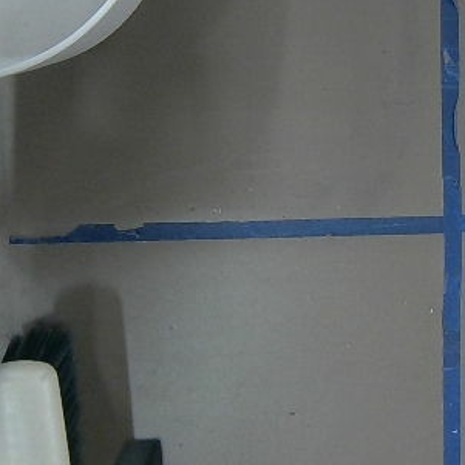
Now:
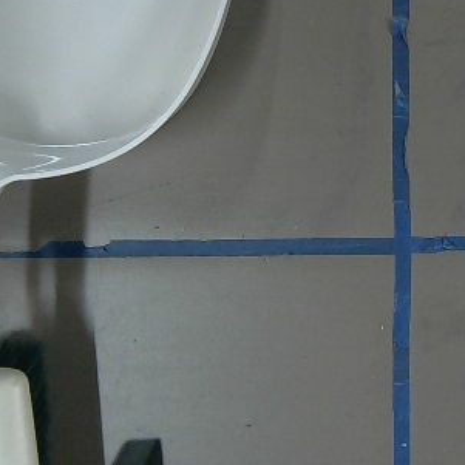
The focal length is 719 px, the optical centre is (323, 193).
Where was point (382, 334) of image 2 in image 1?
[431, 318]
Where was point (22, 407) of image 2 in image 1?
[50, 402]
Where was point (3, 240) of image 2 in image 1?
[29, 224]
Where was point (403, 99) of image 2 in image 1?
[453, 67]
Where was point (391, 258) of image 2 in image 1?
[441, 238]
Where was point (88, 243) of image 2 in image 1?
[120, 226]
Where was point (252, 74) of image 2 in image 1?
[290, 43]
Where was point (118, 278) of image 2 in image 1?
[151, 263]
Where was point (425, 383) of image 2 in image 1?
out of view
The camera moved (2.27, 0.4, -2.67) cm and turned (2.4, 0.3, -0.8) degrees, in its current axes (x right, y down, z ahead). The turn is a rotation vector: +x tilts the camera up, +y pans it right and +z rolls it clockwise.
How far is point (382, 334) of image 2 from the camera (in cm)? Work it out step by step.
In image 1: (431, 318)
Lens distortion: small
Without the rotation = (431, 318) rotated by (-2.4, -0.3, 0.8) degrees = (426, 351)
Disparity in x = 426 − 382 = 44 px
Pixels from centre = 426 − 323 = 103 px
Depth = (focal length × move right − pixels from centre × move ahead) ÷ disparity = (719 × 2.27 − 103 × (-2.67)) ÷ 44 = (1632.13 − (-275.01)) ÷ 44 = 1907.14 ÷ 44 = 43.3 cm
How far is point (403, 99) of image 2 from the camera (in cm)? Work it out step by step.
In image 1: (453, 67)
Lens distortion: small
Without the rotation = (453, 67) rotated by (-2.4, -0.3, 0.8) degrees = (450, 100)
Disparity in x = 450 − 403 = 47 px
Pixels from centre = 450 − 323 = 127 px
Depth = (focal length × move right − pixels from centre × move ahead) ÷ disparity = (719 × 2.27 − 127 × (-2.67)) ÷ 47 = (1632.13 − (-339.09)) ÷ 47 = 1971.22 ÷ 47 = 41.9 cm
